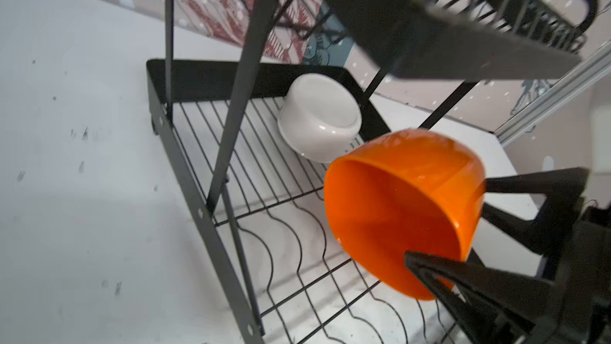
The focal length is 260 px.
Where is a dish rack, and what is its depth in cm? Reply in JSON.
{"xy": [338, 338], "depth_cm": 26.4}
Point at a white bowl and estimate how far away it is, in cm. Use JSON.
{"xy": [320, 121], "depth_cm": 30.3}
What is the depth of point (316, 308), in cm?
26.8
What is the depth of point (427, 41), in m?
0.066
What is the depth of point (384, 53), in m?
0.069
